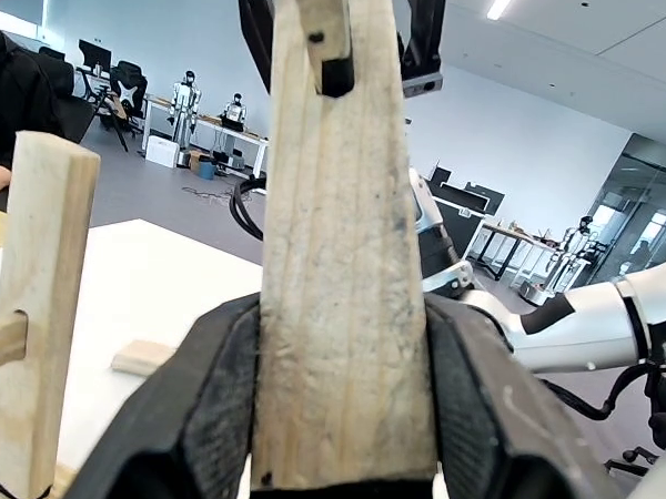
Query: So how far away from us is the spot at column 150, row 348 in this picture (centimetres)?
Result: 35.8 cm
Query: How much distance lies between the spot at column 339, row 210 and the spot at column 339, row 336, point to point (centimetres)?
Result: 3.3 cm
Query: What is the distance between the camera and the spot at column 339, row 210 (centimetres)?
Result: 8.9 cm
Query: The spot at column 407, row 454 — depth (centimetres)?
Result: 7.1 cm
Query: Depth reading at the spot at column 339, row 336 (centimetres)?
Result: 7.9 cm
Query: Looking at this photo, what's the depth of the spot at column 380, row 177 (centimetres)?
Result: 9.1 cm
